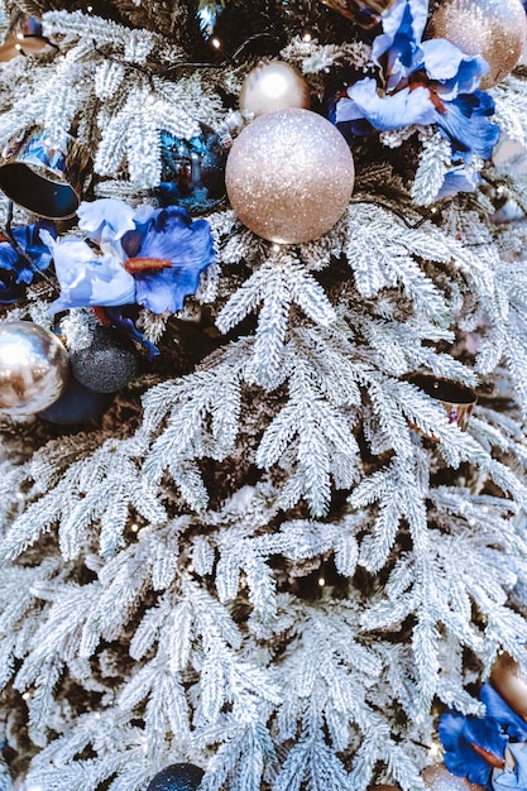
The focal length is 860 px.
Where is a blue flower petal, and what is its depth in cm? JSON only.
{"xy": [180, 257], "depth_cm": 67.4}
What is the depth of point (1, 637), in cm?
87.6
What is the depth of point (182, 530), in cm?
82.1
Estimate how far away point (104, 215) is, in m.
0.656
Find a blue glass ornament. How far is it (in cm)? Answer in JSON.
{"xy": [192, 171], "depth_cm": 68.4}
